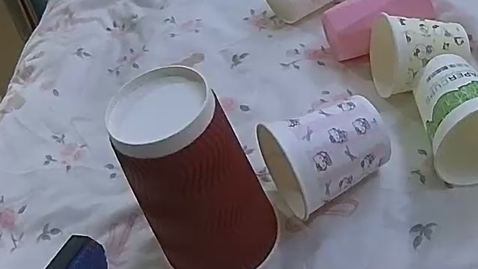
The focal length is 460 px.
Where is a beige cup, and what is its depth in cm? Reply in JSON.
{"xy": [414, 52], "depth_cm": 34.4}
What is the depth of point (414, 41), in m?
0.345
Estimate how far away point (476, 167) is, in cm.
30.2
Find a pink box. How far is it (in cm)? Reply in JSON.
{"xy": [372, 8], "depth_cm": 39.9}
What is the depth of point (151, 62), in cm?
46.1
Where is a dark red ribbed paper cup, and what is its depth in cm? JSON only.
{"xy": [193, 186], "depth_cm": 22.9}
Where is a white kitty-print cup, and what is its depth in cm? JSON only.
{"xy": [325, 152], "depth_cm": 27.5}
